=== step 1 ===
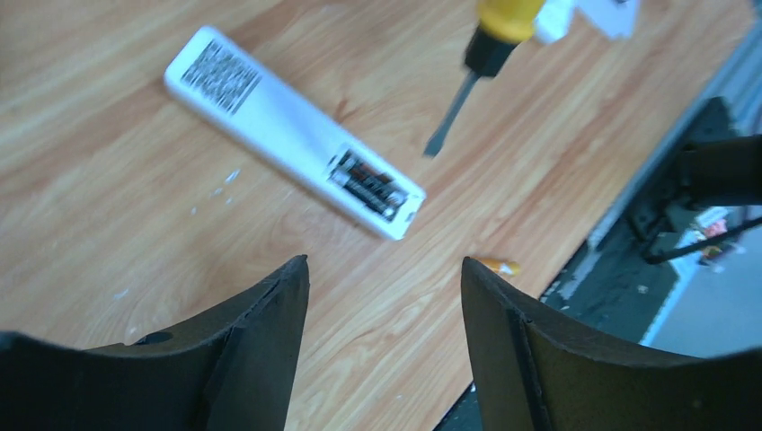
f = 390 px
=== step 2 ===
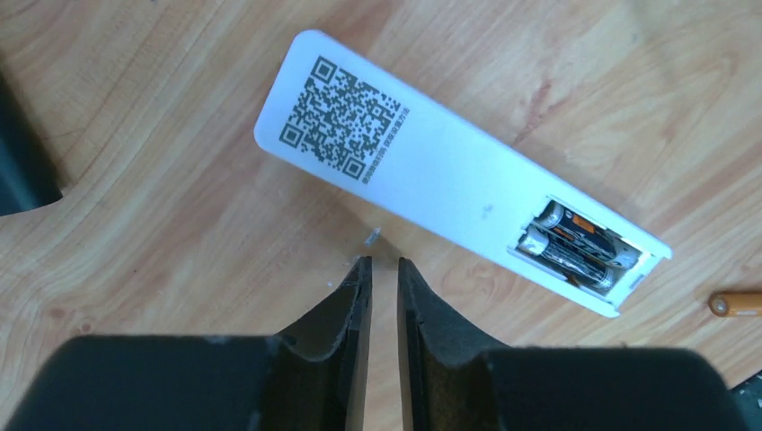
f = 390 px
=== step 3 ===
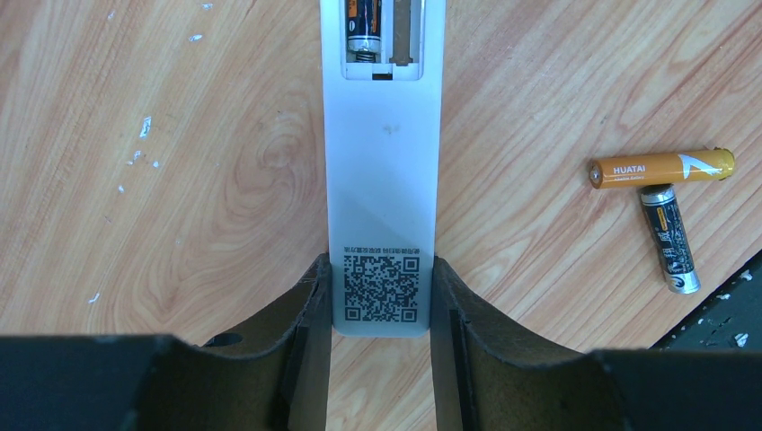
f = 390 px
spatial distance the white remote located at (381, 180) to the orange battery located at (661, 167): 9 centimeters
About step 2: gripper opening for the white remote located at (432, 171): 3 centimeters
